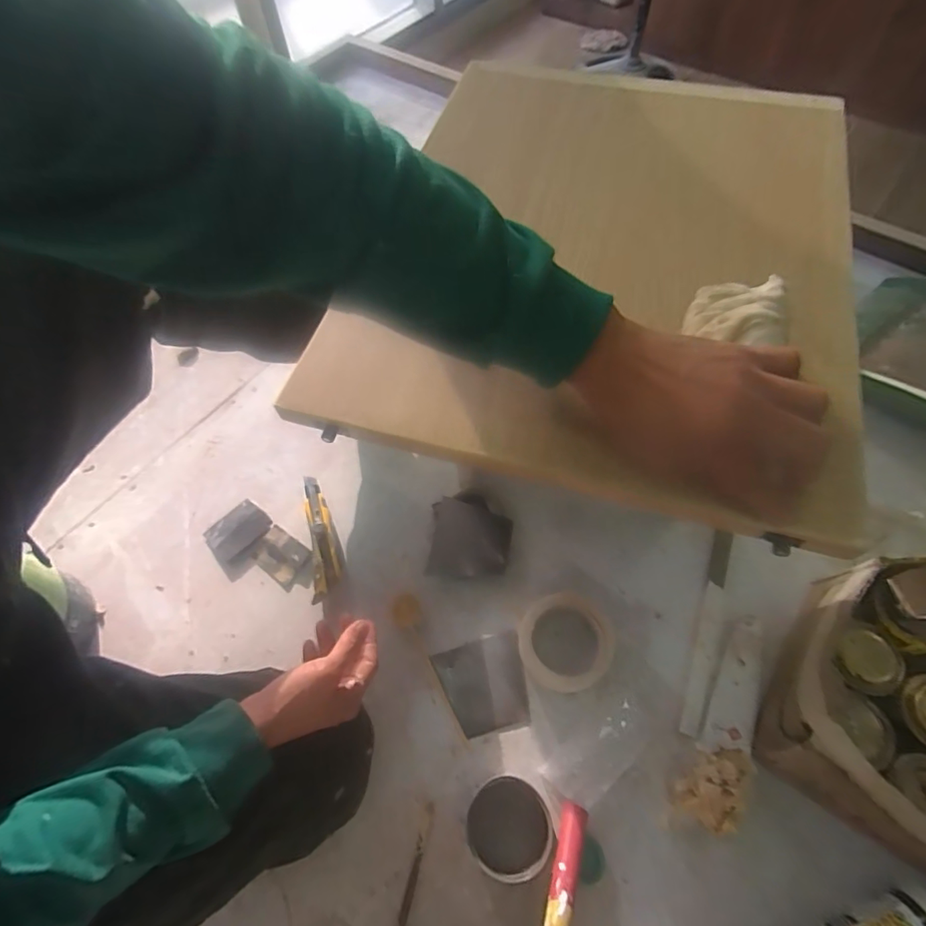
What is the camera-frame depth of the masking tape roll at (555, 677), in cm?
60.9
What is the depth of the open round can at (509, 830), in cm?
53.3
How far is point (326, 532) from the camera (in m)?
0.694
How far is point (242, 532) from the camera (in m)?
0.706
